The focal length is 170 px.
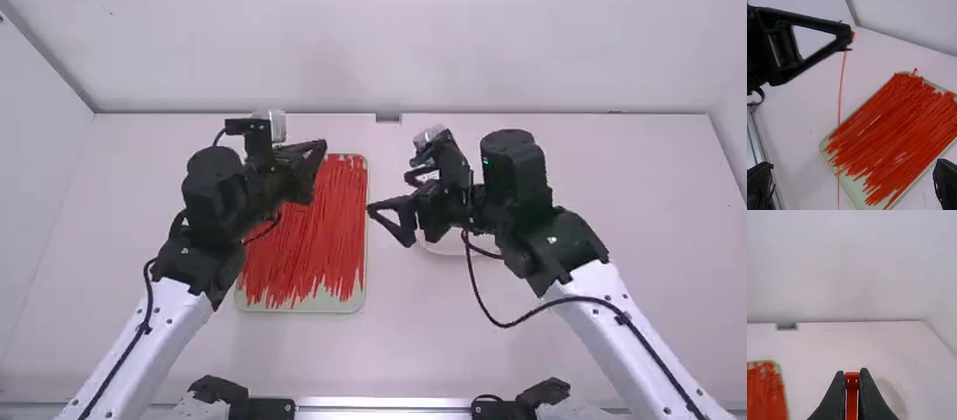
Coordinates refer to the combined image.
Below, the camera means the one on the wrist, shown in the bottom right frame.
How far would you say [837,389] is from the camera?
2.73 inches

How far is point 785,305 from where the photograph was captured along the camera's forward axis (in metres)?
0.519

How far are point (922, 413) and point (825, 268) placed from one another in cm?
53.1

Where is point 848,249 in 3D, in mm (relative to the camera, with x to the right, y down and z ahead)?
(-9, -183, 482)

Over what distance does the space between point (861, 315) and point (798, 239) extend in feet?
1.334

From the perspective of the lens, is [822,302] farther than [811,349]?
Yes

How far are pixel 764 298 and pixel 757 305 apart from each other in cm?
2.9

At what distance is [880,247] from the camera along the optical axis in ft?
1.720

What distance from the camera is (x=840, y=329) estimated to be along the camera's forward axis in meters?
0.633

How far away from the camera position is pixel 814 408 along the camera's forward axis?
1.299 feet

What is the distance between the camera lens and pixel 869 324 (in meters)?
0.745

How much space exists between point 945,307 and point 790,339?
32.58 inches

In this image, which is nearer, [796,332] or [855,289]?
[796,332]

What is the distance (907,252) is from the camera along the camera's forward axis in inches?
23.13

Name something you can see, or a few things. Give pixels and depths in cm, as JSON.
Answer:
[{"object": "bench", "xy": [883, 341], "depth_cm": 70.0}]

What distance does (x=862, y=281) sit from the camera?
1.950 feet

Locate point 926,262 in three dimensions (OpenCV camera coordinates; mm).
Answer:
(297, -207, 675)
